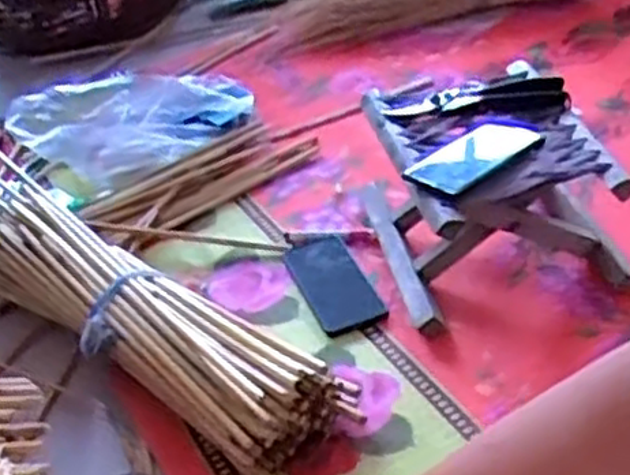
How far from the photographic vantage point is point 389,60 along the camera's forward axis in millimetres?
1399

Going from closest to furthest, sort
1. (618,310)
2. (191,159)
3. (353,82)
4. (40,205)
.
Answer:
1. (618,310)
2. (40,205)
3. (191,159)
4. (353,82)

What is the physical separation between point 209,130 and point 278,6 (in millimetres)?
341

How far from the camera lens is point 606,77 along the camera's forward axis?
1349mm

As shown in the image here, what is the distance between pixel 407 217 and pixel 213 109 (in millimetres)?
350

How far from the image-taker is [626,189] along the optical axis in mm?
890

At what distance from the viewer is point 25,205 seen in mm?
1101

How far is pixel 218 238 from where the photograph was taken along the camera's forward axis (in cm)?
113.0

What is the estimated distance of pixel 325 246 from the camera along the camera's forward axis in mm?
1091

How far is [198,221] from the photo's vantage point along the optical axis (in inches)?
46.35

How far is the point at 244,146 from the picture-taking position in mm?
1243

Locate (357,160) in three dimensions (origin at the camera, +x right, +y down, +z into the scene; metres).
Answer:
(0.059, -0.105, 1.219)

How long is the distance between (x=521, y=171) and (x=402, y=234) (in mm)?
207

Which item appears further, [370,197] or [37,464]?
[370,197]

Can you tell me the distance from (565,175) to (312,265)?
31.2 centimetres

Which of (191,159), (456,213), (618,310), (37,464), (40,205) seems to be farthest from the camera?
(191,159)

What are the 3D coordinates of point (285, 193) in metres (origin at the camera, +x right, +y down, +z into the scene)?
(-0.039, -0.060, 1.197)

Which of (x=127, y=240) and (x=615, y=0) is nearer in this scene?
(x=127, y=240)

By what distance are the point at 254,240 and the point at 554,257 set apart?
14.45 inches

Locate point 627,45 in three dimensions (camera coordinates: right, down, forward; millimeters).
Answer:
(478, -293, 1366)

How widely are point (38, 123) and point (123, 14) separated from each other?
1.223 feet

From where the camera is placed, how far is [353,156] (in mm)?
1225
